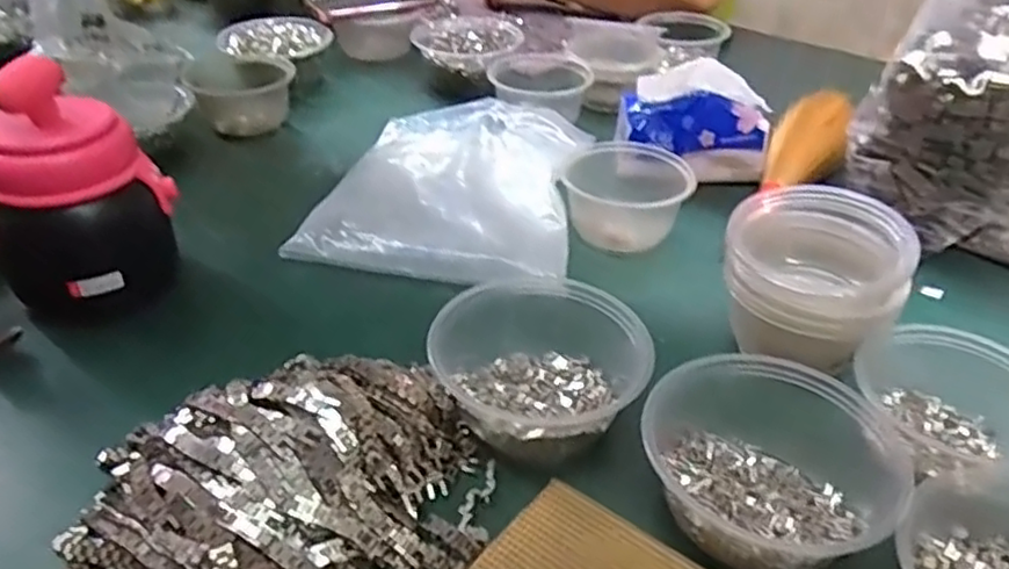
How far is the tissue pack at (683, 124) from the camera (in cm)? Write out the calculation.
Endpoints: (616, 121), (770, 122)
Real size ≈ 15.2 cm
Size in the image = √((770 - 616)² + (122 - 121)²) = 154 px
Focal length ≈ 750 px
Depth = focal length · real size / size in the image = 750 · 15.2 / 154 = 74.0 cm
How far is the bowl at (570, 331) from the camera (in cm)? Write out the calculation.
Endpoints: (425, 355), (656, 355)
Real size ≈ 15.2 cm
Size in the image = 656 - 425 = 231 px
Depth = focal length · real size / size in the image = 750 · 15.2 / 231 = 49.4 cm
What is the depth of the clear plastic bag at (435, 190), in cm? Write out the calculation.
Endpoints: (295, 230), (567, 272)
Real size ≈ 25.6 cm
Size in the image = √((567 - 295)² + (272 - 230)²) = 275 px
Depth = focal length · real size / size in the image = 750 · 25.6 / 275 = 69.8 cm
